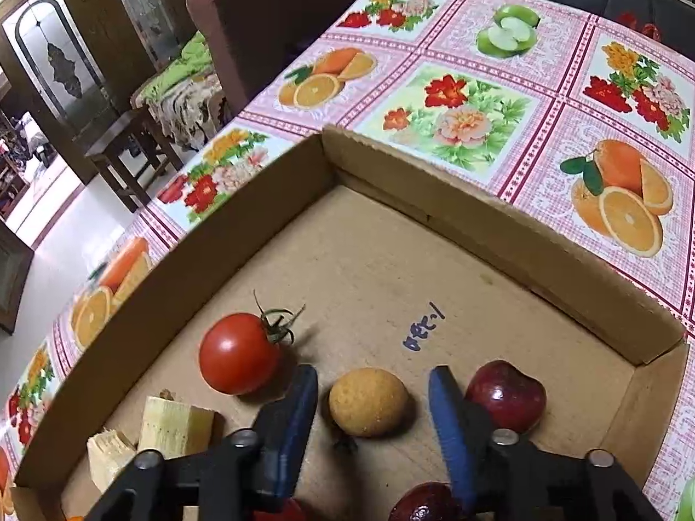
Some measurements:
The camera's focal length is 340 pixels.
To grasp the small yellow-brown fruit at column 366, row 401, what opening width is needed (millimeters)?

28 mm.

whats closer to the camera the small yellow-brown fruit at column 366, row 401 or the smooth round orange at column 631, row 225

The small yellow-brown fruit.

